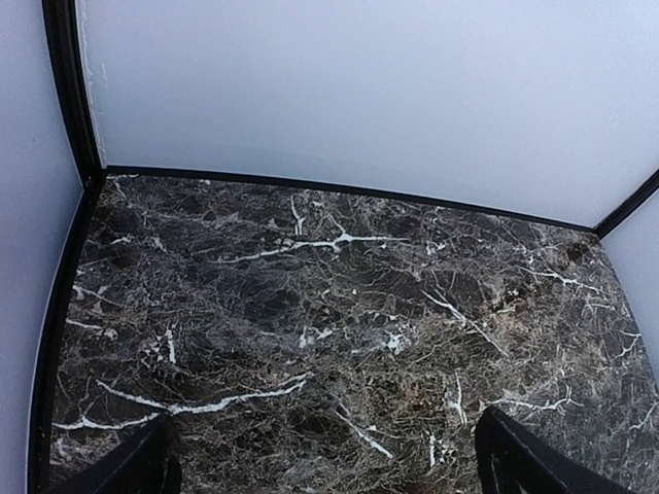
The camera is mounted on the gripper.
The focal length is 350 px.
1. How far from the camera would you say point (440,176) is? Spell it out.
Fifty-eight centimetres
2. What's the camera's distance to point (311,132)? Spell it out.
Forty-eight centimetres
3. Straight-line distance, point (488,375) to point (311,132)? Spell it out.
Forty-two centimetres
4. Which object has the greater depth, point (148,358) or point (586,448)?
Point (586,448)
